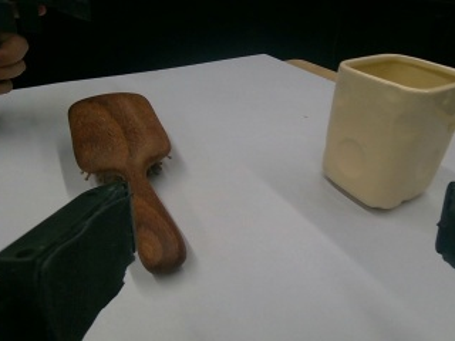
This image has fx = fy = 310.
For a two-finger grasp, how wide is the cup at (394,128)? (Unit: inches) My estimate is 3.9 in.
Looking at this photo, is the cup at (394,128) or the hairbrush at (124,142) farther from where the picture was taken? The hairbrush is further away.
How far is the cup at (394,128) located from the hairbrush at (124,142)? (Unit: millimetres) roughly 221 mm
